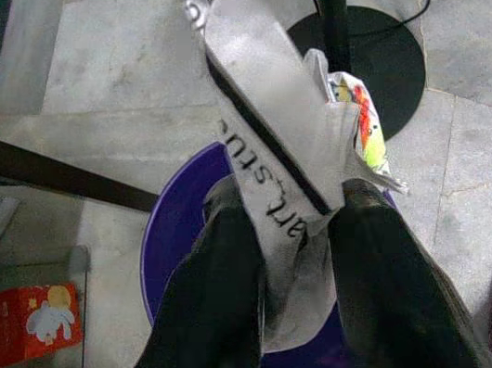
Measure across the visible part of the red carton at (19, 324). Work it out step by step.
Physical size: about 11.6 cm
Edge pixels: (8, 288), (30, 359)
Size in pixels = sqrt((30 - 8)^2 + (359 - 288)^2) = 74 px
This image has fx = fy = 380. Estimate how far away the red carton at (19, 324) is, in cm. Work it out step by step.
Depth = focal length * physical size / size in pixels = 380 * 11.6 / 74 = 59.6 cm
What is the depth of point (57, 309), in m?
0.672
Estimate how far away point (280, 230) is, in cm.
6.6
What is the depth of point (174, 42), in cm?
80.1
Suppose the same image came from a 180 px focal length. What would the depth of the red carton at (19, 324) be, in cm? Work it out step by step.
Depth = focal length * physical size / size in pixels = 180 * 11.6 / 74 = 28.2 cm
